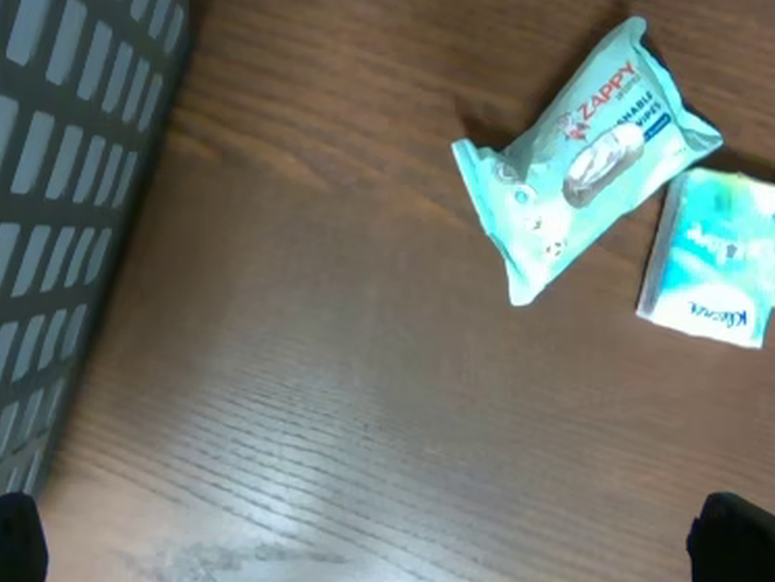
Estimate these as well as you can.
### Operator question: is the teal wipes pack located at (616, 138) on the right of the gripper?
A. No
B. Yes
B

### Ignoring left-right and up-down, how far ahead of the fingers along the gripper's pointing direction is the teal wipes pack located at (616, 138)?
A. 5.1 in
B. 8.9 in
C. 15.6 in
B

